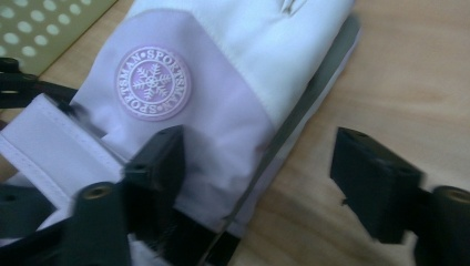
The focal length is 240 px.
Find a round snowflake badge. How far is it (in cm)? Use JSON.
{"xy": [153, 83], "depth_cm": 10.4}
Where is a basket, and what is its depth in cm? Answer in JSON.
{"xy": [38, 28], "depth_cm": 22.3}
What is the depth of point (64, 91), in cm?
15.2
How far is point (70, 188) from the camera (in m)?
0.096
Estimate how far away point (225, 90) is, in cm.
10.6
